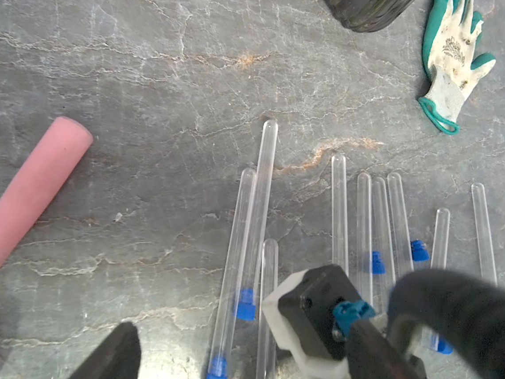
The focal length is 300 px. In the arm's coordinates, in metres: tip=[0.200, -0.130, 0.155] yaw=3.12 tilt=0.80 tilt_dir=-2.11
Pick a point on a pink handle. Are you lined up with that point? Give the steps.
Pink handle: pixel (15, 212)
Where the gripper would land, going straight down: (151, 282)
Offset right in the picture: about -0.082 m
Offset up in the picture: about 0.043 m
Picture right, in the arm's axes = (cos(yaw), sin(yaw)) = (cos(3.12), sin(3.12)) = (-1.000, 0.022)
Picture up, in the arm's axes = (-sin(yaw), cos(yaw)) = (-0.022, -1.000)
Move = offset right * picture right + offset up * picture up = -0.082 * (-1.000, 0.022) + 0.043 * (-0.022, -1.000) = (0.081, -0.045) m
Target = tip + move = (0.200, -0.130) + (0.081, -0.045) = (0.281, -0.175) m
Distance to move = sqrt(0.081^2 + (-0.045)^2) = 0.093 m
Lined up (within 0.02 m)? 0.093 >= 0.02, so no
